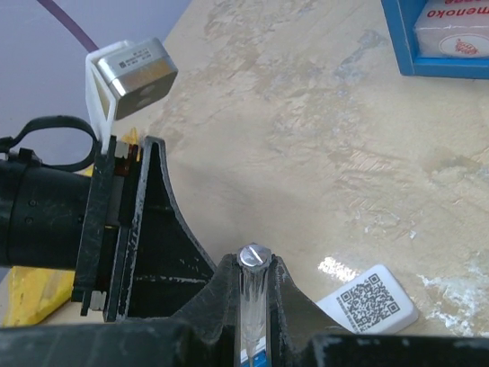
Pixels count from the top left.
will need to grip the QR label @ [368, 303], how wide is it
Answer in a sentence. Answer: The real width of the QR label @ [368, 303] is roughly 2.9 centimeters.
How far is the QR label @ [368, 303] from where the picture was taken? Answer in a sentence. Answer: Looking through the camera, the QR label @ [368, 303] is about 21.6 centimeters away.
